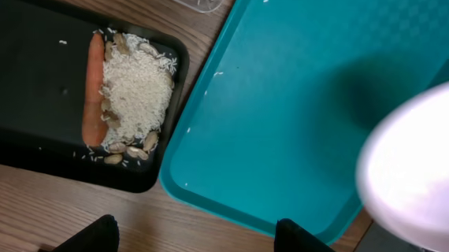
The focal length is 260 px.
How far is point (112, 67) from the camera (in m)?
0.288
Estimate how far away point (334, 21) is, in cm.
30.9
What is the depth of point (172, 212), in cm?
37.1
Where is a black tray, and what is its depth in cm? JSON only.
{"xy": [16, 98], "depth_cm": 30.1}
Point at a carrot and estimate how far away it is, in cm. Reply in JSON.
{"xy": [94, 126], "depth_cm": 29.2}
